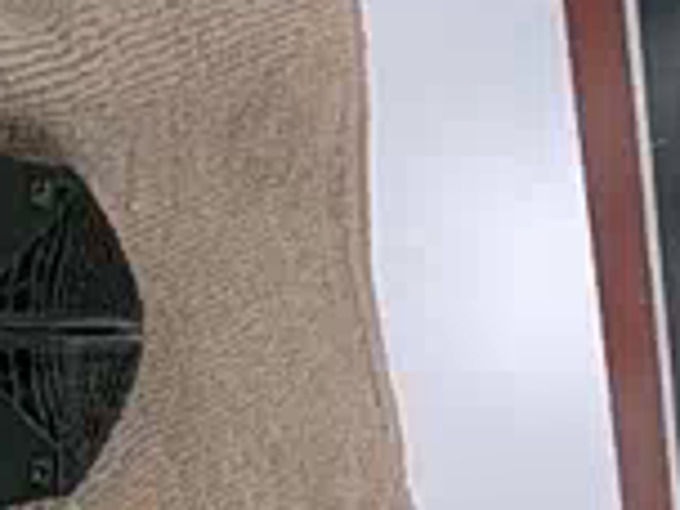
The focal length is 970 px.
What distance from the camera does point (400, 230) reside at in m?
0.32

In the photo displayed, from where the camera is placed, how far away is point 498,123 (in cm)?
36.4

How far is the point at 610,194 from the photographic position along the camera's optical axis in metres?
2.72

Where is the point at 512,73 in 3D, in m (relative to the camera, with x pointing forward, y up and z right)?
(0.371, 0.069, 0.067)

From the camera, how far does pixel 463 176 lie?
34.6cm

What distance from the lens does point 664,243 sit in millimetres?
3104

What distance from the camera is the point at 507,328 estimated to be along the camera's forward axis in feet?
1.22

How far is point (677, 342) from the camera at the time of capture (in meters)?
3.24

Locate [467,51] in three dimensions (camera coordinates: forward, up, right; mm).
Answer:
(346, 72, 46)

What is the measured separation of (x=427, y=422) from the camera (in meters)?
0.33

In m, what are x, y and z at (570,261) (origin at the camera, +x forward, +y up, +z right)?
(0.414, -0.003, 0.101)

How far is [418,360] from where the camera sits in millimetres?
325
